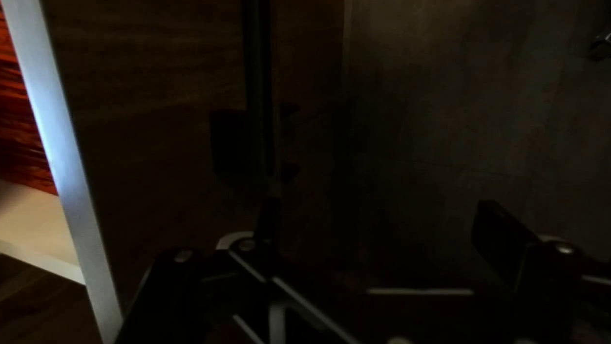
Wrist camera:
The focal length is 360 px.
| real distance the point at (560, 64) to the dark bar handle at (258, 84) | 806 millimetres |
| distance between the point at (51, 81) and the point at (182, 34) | 64 millimetres |
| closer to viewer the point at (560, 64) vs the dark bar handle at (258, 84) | the dark bar handle at (258, 84) |
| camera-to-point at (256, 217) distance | 254 millimetres |
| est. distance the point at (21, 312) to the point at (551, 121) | 938 millimetres |
